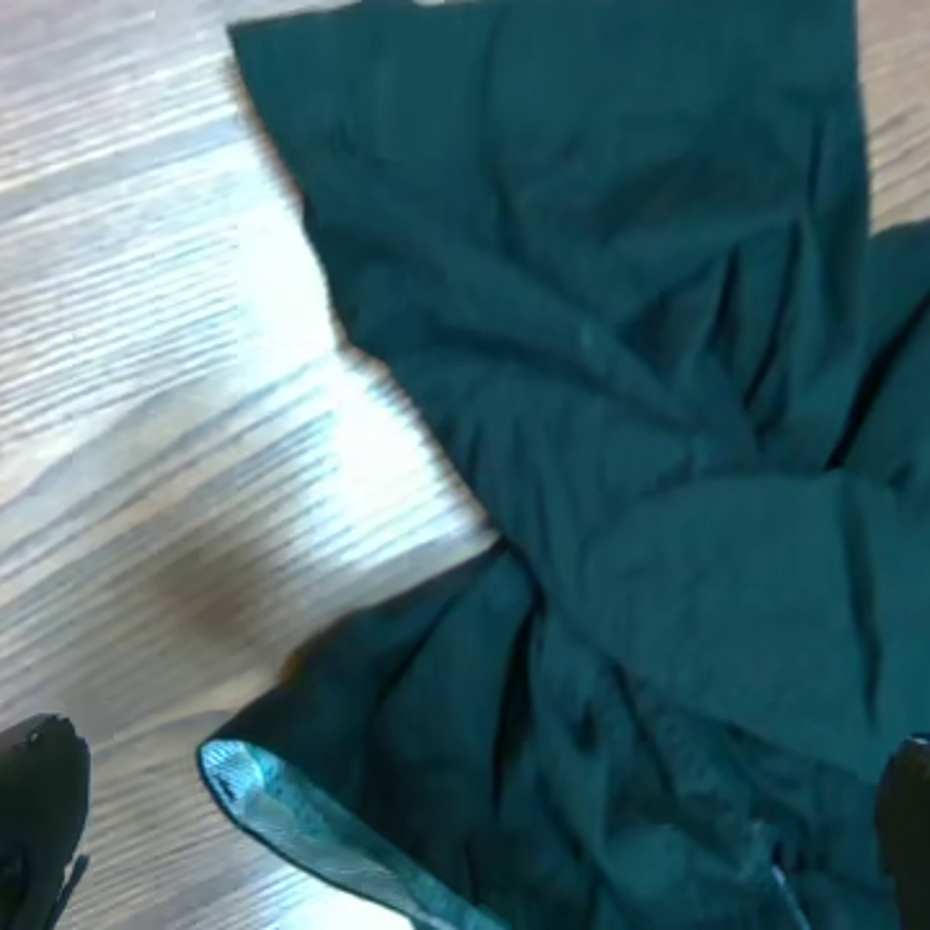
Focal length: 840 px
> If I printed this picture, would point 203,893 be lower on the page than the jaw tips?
yes
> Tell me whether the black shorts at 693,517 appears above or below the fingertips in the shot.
above
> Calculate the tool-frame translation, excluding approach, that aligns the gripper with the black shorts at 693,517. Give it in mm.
right 84 and down 98
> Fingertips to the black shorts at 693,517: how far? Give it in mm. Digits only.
264
